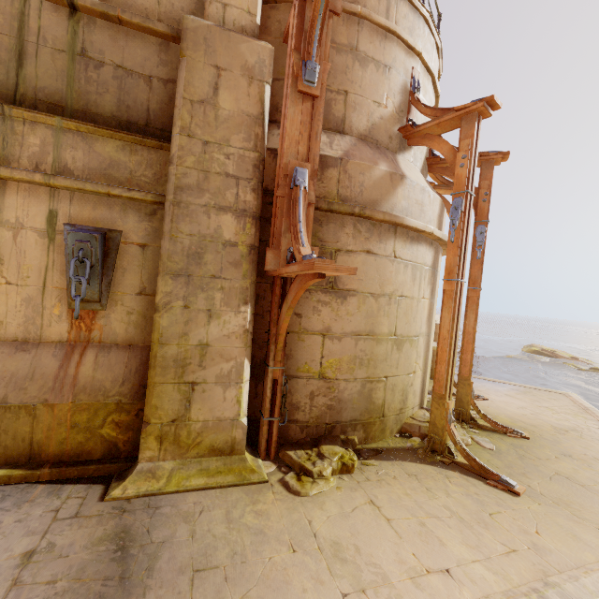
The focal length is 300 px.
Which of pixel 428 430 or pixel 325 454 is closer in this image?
pixel 325 454

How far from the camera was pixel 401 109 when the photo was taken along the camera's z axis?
490 centimetres

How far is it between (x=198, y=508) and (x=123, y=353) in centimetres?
191

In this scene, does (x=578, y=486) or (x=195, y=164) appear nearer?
(x=195, y=164)

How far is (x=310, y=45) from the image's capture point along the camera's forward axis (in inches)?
129

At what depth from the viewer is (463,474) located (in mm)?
3867

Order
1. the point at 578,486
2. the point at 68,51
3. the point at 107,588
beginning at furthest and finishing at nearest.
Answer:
the point at 578,486 → the point at 68,51 → the point at 107,588

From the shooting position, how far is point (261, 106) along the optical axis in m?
3.78

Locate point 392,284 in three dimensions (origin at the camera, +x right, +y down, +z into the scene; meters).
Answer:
(1.38, -0.23, 4.45)

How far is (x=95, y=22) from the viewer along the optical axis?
3545 mm

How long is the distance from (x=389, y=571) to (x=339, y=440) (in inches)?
68.0

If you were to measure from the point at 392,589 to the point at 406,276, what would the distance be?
11.8ft

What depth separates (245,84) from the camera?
3725 millimetres

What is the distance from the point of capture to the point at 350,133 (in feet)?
14.7

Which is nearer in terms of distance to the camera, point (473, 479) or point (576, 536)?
point (576, 536)

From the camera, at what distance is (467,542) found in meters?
2.74

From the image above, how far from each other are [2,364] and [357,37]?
620 centimetres

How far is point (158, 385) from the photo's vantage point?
3211 mm

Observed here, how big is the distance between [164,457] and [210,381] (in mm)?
890

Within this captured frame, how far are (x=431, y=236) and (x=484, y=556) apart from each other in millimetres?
3991

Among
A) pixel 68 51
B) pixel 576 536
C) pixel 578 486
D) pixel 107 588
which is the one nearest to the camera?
pixel 107 588

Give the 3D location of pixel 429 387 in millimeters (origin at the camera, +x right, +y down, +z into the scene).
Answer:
(3353, 2288, 7746)

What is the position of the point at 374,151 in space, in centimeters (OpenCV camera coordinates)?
(113, -223, 450)
